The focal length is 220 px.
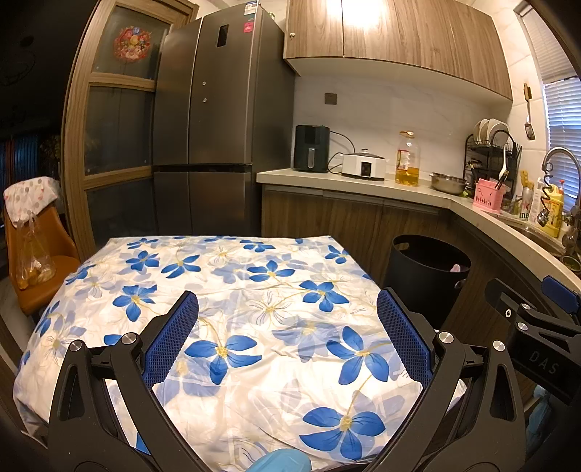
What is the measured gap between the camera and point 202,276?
43.3 centimetres

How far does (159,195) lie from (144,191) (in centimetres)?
14.3

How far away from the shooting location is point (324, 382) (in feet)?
0.78

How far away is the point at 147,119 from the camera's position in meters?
1.13

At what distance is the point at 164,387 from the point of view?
187mm

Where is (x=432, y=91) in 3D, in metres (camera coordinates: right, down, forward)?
(1.032, -0.997, 1.088)

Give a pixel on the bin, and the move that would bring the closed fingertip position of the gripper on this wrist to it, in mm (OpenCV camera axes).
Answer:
[429, 272], offset (287, 50, 248)

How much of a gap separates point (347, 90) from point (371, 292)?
144.7 cm

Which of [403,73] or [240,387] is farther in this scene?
[403,73]

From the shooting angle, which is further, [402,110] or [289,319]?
[402,110]

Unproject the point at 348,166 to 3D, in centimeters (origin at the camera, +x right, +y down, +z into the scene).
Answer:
(34.7, -37.5, 121.3)

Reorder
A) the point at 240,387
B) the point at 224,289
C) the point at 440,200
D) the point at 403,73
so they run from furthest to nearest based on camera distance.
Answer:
the point at 403,73 > the point at 440,200 > the point at 224,289 > the point at 240,387

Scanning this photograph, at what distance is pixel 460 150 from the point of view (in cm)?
115.6

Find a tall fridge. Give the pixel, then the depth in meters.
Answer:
(206, 127), 0.973 meters

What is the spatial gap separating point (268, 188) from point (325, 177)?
0.969 feet

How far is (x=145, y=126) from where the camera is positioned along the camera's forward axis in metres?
1.13

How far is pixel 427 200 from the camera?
0.87 metres

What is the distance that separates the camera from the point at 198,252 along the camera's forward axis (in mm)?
537

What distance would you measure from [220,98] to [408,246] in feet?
3.36

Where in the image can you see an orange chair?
(57, 242)
